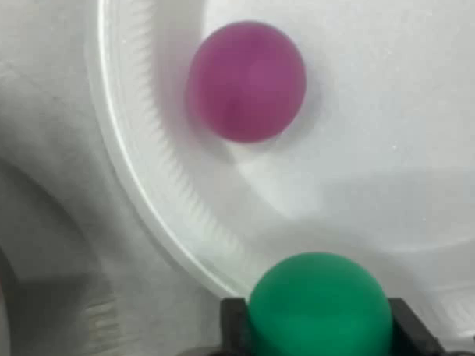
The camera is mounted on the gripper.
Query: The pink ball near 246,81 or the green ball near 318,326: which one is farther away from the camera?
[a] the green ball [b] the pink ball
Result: b
